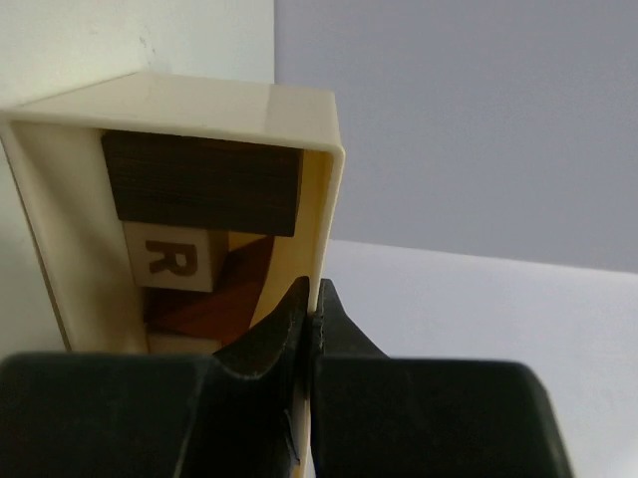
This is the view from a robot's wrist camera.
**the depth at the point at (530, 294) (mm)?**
765 mm.

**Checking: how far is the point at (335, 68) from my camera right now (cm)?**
48.3 cm.

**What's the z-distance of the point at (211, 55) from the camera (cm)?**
22.6 cm.

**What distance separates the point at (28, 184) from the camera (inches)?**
3.5 in.

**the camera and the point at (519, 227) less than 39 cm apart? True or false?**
False.

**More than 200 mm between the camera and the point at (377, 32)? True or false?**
True.

